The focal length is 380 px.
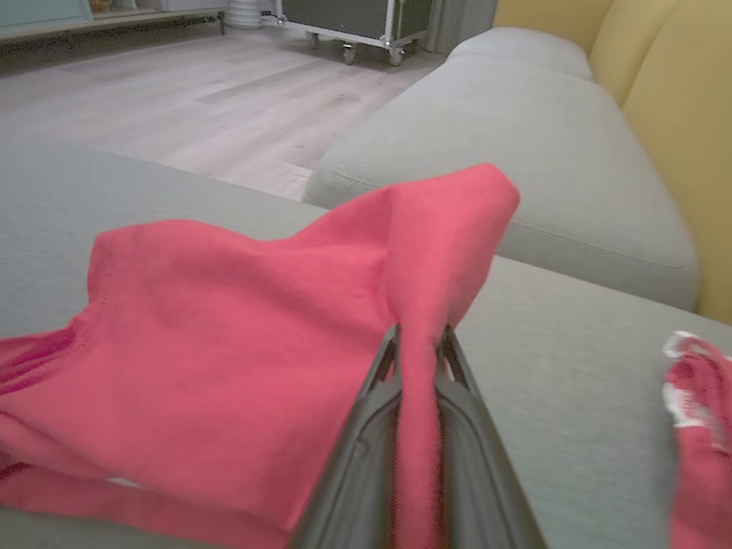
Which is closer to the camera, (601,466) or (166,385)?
(166,385)

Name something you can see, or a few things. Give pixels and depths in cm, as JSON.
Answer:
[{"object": "garment", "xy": [232, 329], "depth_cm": 12.8}]

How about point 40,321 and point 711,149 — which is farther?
point 711,149

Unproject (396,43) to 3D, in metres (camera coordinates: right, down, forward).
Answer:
(0.190, -1.404, 2.375)

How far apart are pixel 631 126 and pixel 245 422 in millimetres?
1266

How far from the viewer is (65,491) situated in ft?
0.47

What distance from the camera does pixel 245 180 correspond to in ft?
3.86

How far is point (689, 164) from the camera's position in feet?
1.96

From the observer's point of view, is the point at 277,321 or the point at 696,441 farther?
the point at 696,441

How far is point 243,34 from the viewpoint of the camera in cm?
277.1

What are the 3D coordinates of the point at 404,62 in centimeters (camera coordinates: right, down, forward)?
(27.1, -145.4, 267.2)

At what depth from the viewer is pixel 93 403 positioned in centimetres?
13.0

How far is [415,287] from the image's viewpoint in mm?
97

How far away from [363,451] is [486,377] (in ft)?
0.54

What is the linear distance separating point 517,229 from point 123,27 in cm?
307.7

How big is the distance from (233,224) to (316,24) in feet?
8.27

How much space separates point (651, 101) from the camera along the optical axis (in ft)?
2.98

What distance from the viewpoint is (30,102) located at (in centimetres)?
152.0
